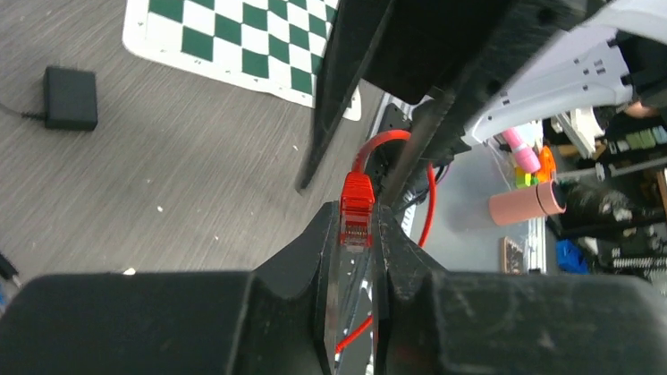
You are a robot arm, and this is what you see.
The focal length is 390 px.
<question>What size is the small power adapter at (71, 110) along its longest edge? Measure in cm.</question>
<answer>5.3 centimetres</answer>
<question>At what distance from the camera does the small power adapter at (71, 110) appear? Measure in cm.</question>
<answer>32.1 centimetres</answer>
